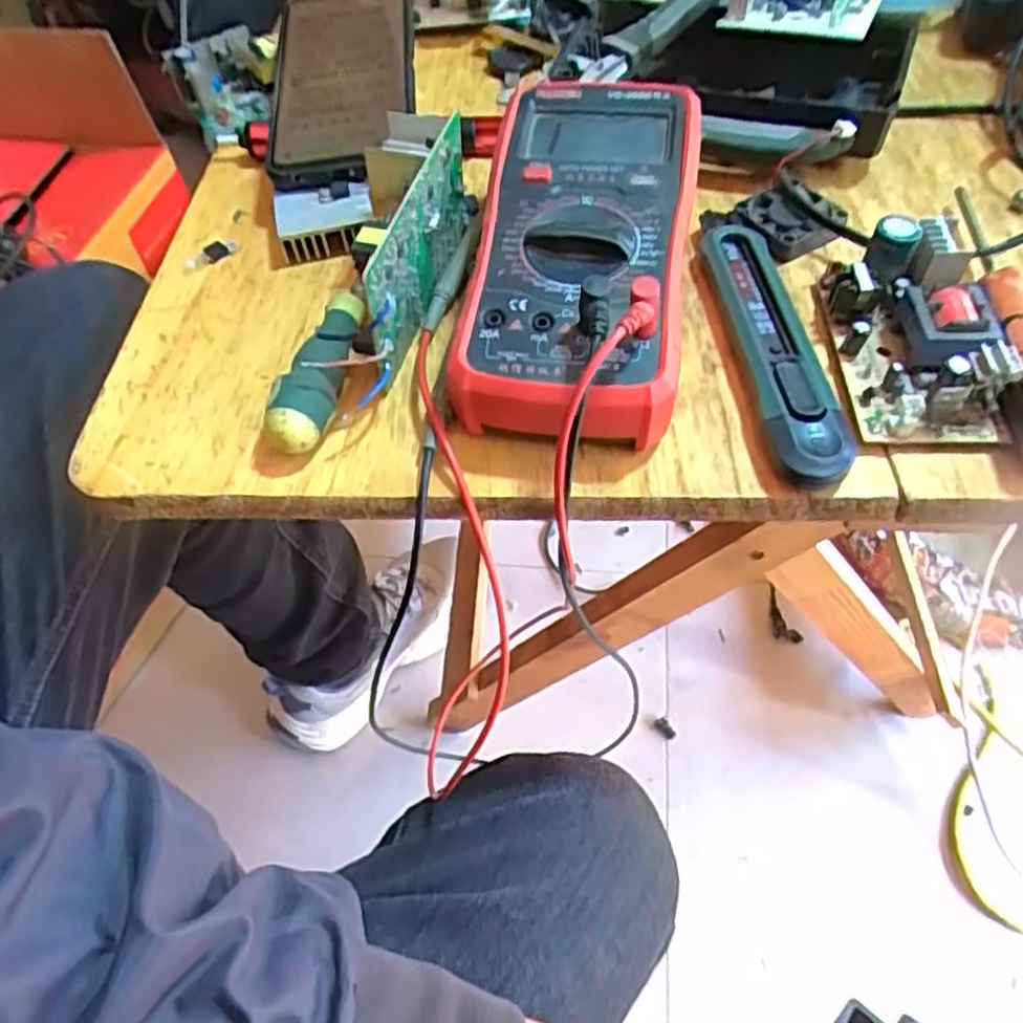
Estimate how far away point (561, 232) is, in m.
0.294
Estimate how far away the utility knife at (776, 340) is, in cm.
31.7
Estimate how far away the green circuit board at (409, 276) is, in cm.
33.0
